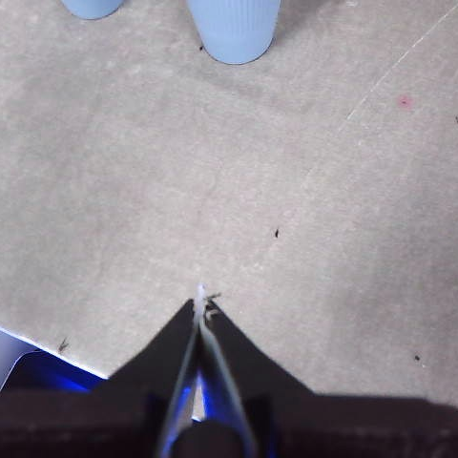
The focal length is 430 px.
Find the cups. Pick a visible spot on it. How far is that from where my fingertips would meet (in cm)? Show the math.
Where the fingertips would meet: at (200, 310), depth: about 13.4 cm
Cups: at (234, 29), depth: about 28.7 cm
Forward = object depth - fingertip depth = 28.7 - 13.4 = 15.3 cm
Right of the fingertips: about 2.2 cm
Down from the fingertips: about -15.8 cm
Straight-line distance = sqrt(forward^2 + right^2 + down^2) = sqrt(15.3^2 + 2.2^2 + (-15.8)^2) = 22.1 cm
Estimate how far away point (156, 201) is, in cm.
31.4
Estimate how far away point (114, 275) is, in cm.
30.3
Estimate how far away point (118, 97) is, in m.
0.343
